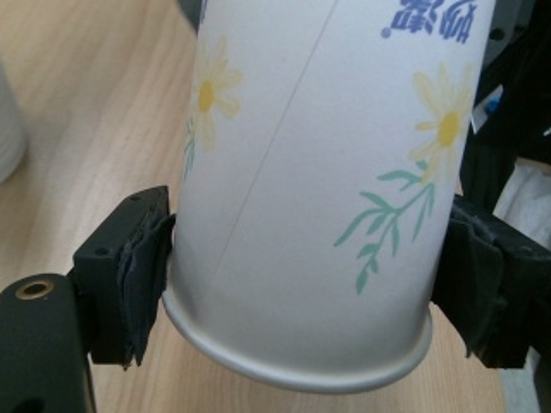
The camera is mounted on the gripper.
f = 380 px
If I'm looking through this camera, how far away is pixel 241,217 (inches)?
2.8
From where this photo was taken, how far away is pixel 283,283 (inches)?
2.8
Pixel 291,98 — depth (inches)?
2.5
Judge whether pixel 500,200 lies more than 8 inches away from the camera. Yes or no?
yes
Let me know the depth of pixel 159,121. I need it in inches.
8.4
